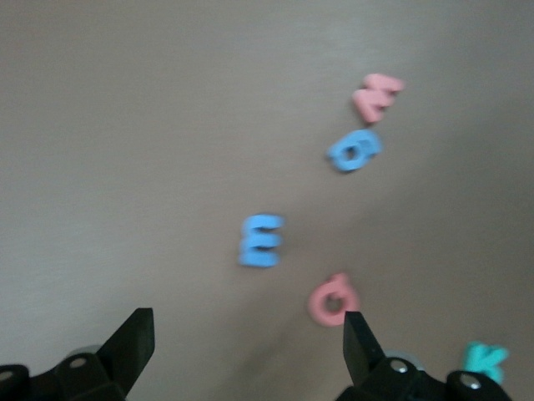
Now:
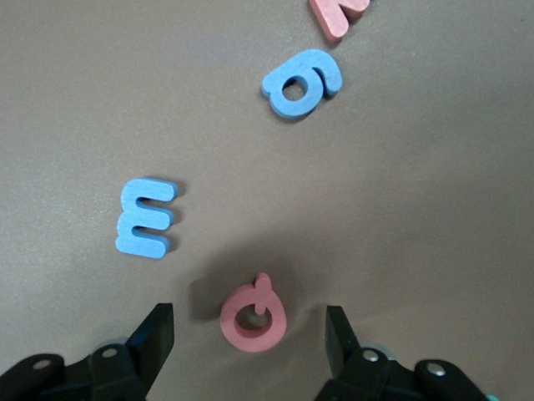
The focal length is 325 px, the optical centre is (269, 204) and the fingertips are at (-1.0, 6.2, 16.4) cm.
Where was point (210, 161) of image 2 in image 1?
[298, 201]
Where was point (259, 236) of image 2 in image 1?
[333, 249]
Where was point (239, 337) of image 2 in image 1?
[323, 315]
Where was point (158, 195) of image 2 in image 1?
[269, 224]
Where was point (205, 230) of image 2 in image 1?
[298, 247]
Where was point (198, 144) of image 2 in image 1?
[289, 191]
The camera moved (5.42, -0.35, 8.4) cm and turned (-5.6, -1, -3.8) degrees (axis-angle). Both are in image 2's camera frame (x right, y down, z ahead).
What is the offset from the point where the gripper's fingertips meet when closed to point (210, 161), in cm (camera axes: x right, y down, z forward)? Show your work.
In image 1: (298, 201)
Lens distortion: small
With the camera's turn undone = (298, 201) rotated by (5.6, 1, 3.8) degrees = (305, 171)
Parallax in x = 305 - 210 = 95 px
Pixels from centre = 305 - 269 = 36 px
Depth = (focal length * move right - pixels from centre * move ahead) / parallax = (325 * 5.42 - 36 * 8.4) / 95 = (1761.5 - 302.4) / 95 = 1459.1 / 95 = 15.4 cm
Right of the camera = (x - centre x) * depth / focal length = (210 - 269) * 15.4 / 325 = -2.8 cm
Down from the camera = (y - centre y) * depth / focal length = (161 - 204) * 15.4 / 325 = -2.0 cm
Offset = (right, down, depth) - fingertips = (-2.8, -2.0, 15.4) - (-1.0, 6.2, 16.4) = (-1.8, -8.2, -1.0) cm
Between the fingers? no
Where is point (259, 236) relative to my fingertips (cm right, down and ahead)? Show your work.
In image 1: (333, 249)
Lens distortion: small
With the camera's turn undone = (333, 249) rotated by (5.6, 1, 3.8) degrees = (336, 221)
Parallax in x = 336 - 259 = 77 px
Pixels from centre = 336 - 269 = 67 px
Depth = (focal length * move right - pixels from centre * move ahead) / parallax = (325 * 5.42 - 67 * 8.4) / 77 = (1761.5 - 562.8) / 77 = 1198.7 / 77 = 15.6 cm
Right of the camera = (x - centre x) * depth / focal length = (259 - 269) * 15.6 / 325 = -0.5 cm
Down from the camera = (y - centre y) * depth / focal length = (236 - 204) * 15.6 / 325 = 1.5 cm
Offset = (right, down, depth) - fingertips = (-0.5, 1.5, 15.6) - (-1.0, 6.2, 16.4) = (0.5, -4.7, -0.8) cm
Between the fingers? no
